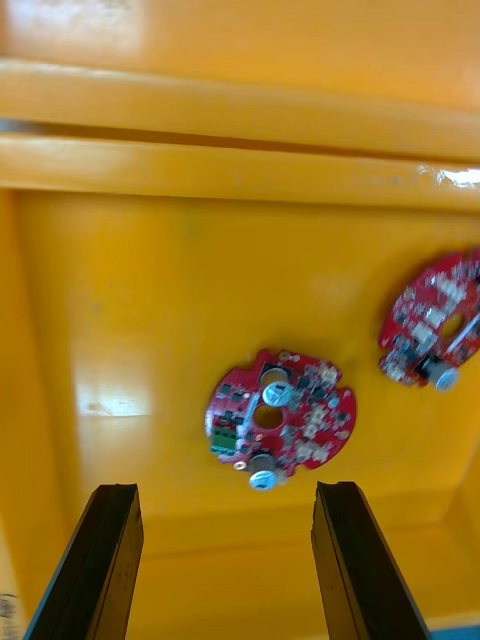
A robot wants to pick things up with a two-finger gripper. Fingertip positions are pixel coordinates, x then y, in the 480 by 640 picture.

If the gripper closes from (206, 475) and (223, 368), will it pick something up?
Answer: Yes

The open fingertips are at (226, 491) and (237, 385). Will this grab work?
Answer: Yes

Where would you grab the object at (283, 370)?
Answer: [[213, 468], [244, 355]]

